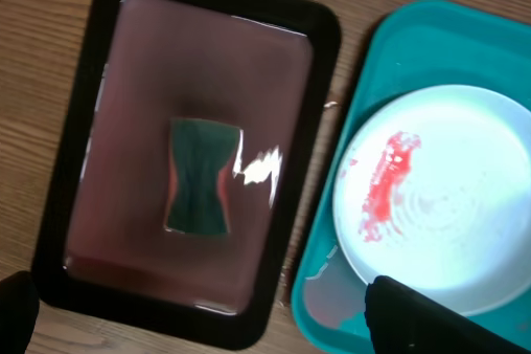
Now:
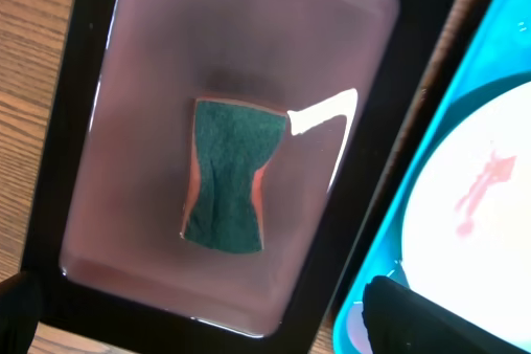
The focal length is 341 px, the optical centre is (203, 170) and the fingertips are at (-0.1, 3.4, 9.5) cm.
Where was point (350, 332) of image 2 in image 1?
[307, 305]
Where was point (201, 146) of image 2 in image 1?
[177, 154]
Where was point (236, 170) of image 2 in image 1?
[204, 172]
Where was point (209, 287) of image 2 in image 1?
[189, 273]
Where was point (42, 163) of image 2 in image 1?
[51, 176]
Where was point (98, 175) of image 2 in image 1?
[96, 185]
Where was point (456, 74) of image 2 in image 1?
[355, 94]
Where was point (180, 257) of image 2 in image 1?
[163, 246]
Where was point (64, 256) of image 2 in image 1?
[66, 255]
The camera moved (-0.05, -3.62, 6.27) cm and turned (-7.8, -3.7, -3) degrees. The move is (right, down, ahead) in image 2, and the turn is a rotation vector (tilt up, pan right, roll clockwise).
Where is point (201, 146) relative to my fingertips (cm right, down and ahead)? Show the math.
In image 1: (177, 154)
Lens distortion: small
Corrected for the turn = (177, 154) rotated by (7.8, 3.7, 3) degrees = (201, 106)
Parallax in y = 106 - 146 = -40 px
Pixels from centre = 106 - 170 = -64 px
Depth = (focal length * move down - pixels from centre * move ahead) / parallax = (341 * (-3.62) - (-64) * 6.27) / (-40) = (-1234.42 - (-401.28)) / (-40) = -833.14 / (-40) = 20.8 cm
Right of the camera = (x - centre x) * depth / focal length = (201 - 203) * 20.8 / 341 = -0.1 cm
Down from the camera = (y - centre y) * depth / focal length = (146 - 170) * 20.8 / 341 = -1.5 cm
Offset = (right, down, depth) - fingertips = (-0.1, -1.5, 20.8) - (-0.1, 3.4, 9.5) = (0.0, -4.9, 11.3) cm
Between the fingers? no
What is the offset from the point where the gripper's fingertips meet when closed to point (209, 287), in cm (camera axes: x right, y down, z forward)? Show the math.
In image 1: (189, 273)
Lens distortion: small
Corrected for the turn = (189, 273) rotated by (7.8, 3.7, 3) degrees = (207, 224)
Parallax in y = 224 - 287 = -63 px
Pixels from centre = 224 - 170 = 54 px
Depth = (focal length * move down - pixels from centre * move ahead) / parallax = (341 * (-3.62) - 54 * 6.27) / (-63) = (-1234.42 - 338.58) / (-63) = -1573 / (-63) = 25.0 cm
Right of the camera = (x - centre x) * depth / focal length = (209 - 203) * 25.0 / 341 = 0.4 cm
Down from the camera = (y - centre y) * depth / focal length = (287 - 170) * 25.0 / 341 = 8.6 cm
Offset = (right, down, depth) - fingertips = (0.4, 8.6, 25.0) - (-0.1, 3.4, 9.5) = (0.5, 5.2, 15.5) cm
Between the fingers? no
